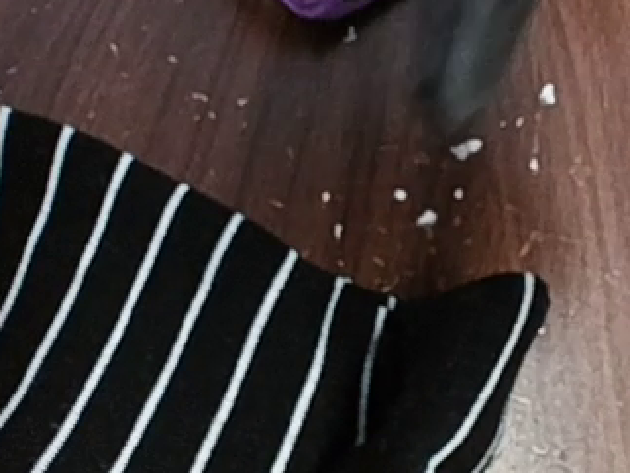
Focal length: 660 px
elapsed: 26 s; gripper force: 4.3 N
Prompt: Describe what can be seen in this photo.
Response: A piece of striped fabric lies across a brown wood-grain surface. Small pale crumbs or bits are scattered around it. A blurry dark shape and part of something purple show at the top edge.

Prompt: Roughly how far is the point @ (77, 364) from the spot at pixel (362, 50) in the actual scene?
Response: 9.8 centimeters

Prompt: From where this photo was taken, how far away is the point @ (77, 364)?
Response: 10.3 centimeters

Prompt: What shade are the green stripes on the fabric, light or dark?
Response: The stripes are white, not green.

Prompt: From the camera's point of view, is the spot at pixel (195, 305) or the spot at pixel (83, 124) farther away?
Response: the spot at pixel (83, 124)

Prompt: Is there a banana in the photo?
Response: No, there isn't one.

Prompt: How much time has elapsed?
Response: 26 s

